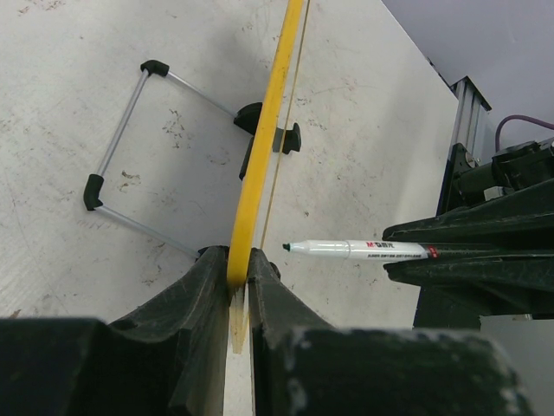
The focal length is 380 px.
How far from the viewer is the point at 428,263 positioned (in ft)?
0.606

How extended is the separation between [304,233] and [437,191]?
0.300 meters

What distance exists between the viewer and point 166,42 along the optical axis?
1.154 ft

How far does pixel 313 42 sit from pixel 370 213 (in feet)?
0.781

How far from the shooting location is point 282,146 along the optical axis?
0.402 m

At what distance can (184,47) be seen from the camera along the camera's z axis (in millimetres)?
364

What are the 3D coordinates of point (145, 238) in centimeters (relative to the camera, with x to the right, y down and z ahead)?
(-10.2, 2.4, 28.3)

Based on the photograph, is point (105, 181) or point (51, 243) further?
point (105, 181)

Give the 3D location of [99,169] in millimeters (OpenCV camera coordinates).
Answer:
(-135, -29, 275)

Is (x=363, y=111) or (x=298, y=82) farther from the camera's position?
(x=363, y=111)

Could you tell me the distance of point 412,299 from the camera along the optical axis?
469 mm

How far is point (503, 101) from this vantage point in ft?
2.629

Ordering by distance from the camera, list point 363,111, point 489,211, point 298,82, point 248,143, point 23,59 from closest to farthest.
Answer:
1. point 489,211
2. point 23,59
3. point 248,143
4. point 298,82
5. point 363,111

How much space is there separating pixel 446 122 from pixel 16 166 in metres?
0.663

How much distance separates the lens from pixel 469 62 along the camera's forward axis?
0.771 meters

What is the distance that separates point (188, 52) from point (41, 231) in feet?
0.728

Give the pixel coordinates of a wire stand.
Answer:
(93, 191)

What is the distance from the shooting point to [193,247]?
0.306 metres
